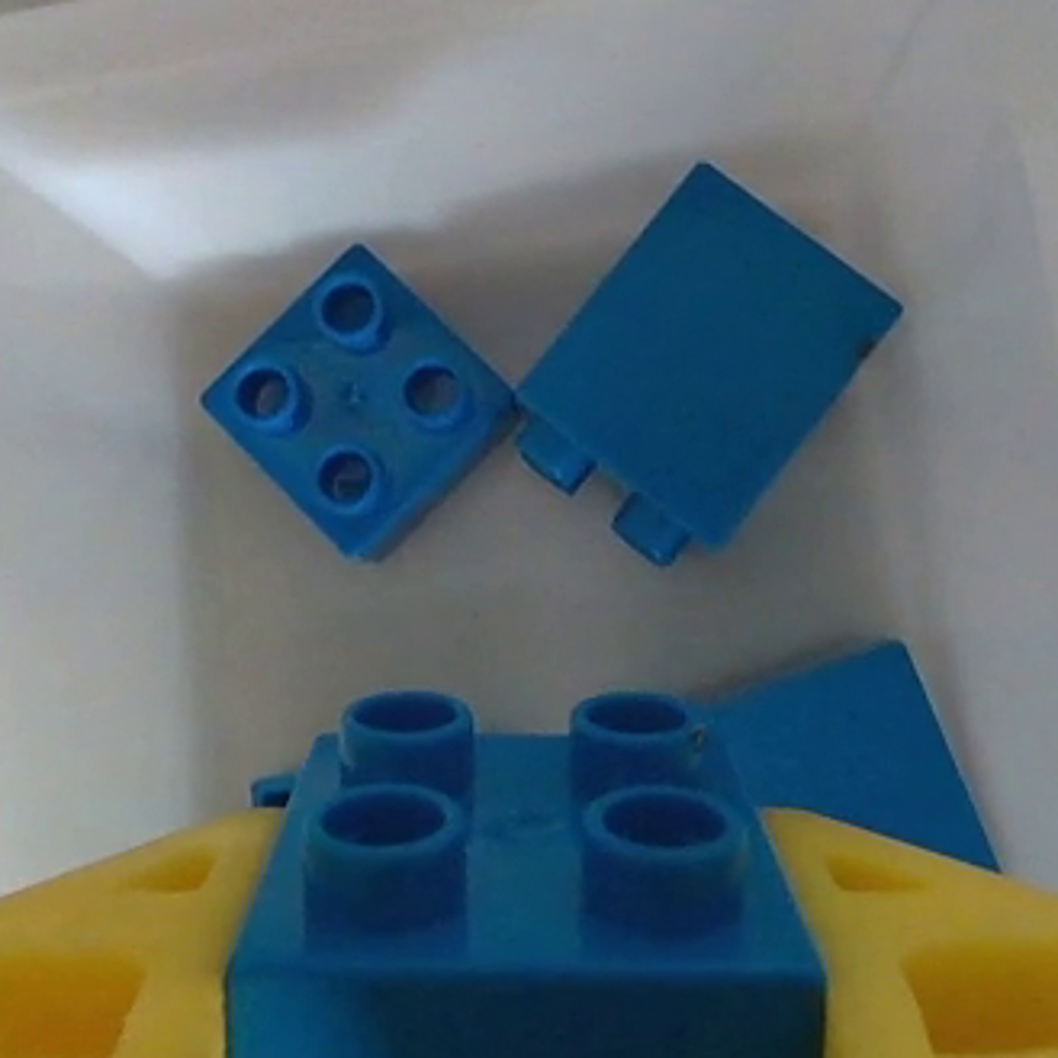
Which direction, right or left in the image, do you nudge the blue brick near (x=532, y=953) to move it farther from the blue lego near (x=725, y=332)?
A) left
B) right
A)
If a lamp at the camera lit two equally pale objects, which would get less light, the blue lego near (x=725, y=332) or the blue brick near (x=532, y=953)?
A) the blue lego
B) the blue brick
A)
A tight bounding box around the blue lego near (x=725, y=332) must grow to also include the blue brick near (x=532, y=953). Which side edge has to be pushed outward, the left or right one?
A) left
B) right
A)
